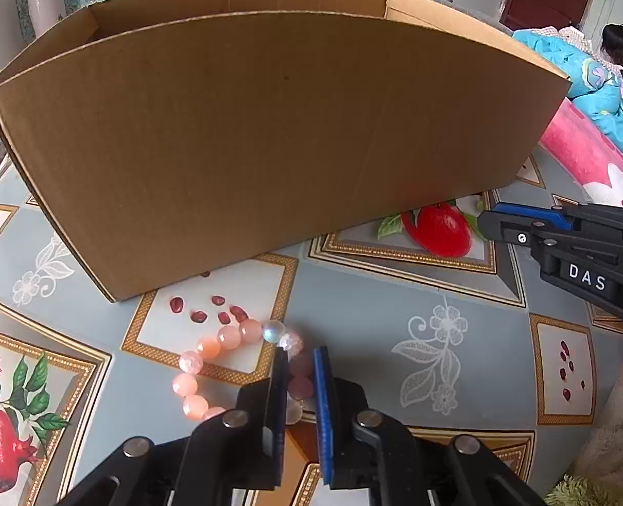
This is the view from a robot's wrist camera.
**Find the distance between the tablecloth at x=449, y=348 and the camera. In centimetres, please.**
around 13.8 centimetres

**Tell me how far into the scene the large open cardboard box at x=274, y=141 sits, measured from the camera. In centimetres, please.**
around 10.1 centimetres

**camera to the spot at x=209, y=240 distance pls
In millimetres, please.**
around 127 millimetres

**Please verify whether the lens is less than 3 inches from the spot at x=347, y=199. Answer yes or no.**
no

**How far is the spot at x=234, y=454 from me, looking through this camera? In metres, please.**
around 0.063 metres

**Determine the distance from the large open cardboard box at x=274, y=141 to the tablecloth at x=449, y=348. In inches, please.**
around 4.7 inches

